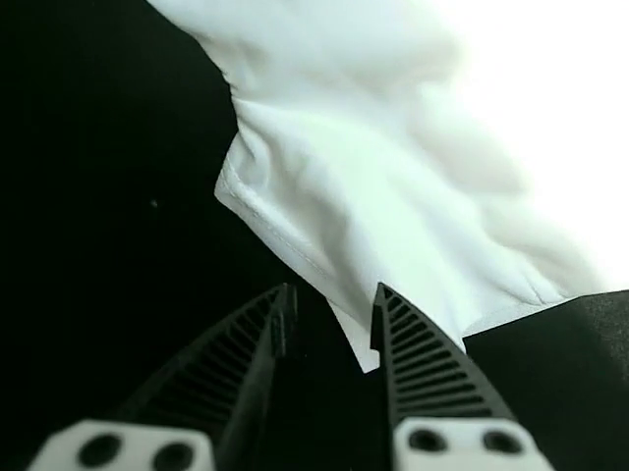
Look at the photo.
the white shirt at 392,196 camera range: 17.1cm
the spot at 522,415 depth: 21.0cm
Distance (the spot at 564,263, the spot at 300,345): 11.6cm
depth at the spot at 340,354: 19.9cm
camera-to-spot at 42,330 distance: 19.1cm
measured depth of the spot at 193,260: 17.9cm
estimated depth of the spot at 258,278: 18.2cm
